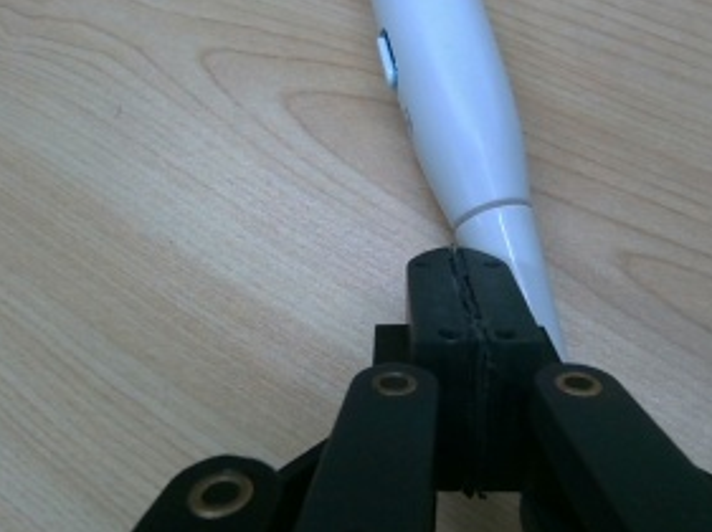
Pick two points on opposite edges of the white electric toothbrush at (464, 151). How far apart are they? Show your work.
True size ≈ 2.3 cm
Opposite edges: (420, 166), (521, 133)
Size in pixels = √((521 − 420)² + (166 − 133)²) = 106 px
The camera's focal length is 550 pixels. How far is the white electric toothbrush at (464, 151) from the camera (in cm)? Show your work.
Distance from the camera = focal length × true size ÷ size in pixels = 550 × 2.3 ÷ 106 = 11.9 cm
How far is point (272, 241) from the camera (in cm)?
12.7
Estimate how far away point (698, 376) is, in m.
0.11
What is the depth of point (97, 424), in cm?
11.7
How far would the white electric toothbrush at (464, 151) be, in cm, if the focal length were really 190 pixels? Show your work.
Distance from the camera = focal length × true size ÷ size in pixels = 190 × 2.3 ÷ 106 = 4.1 cm
